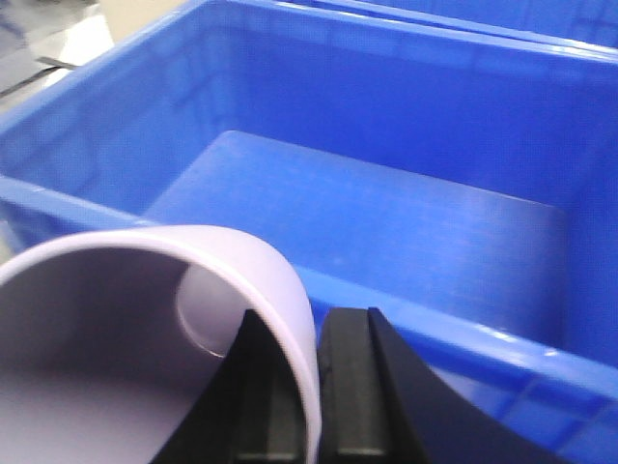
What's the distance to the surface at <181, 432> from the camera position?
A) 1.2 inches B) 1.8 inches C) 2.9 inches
C

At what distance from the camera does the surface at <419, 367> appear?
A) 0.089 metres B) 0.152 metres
A

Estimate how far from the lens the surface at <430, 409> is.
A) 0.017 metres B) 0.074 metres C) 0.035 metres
B

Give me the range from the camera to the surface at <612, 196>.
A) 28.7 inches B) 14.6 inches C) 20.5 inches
B

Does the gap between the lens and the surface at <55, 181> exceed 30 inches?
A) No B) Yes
A

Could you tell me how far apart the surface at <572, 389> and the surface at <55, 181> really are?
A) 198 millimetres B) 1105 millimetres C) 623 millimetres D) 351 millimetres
D

